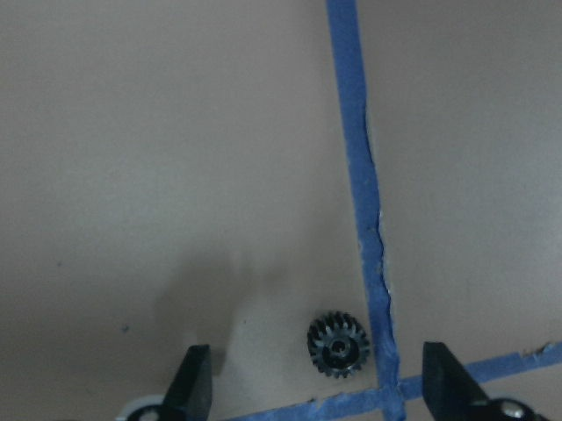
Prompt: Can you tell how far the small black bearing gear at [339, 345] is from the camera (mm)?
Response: 151 mm.

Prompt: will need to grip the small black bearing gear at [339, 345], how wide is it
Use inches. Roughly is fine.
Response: 1 in.

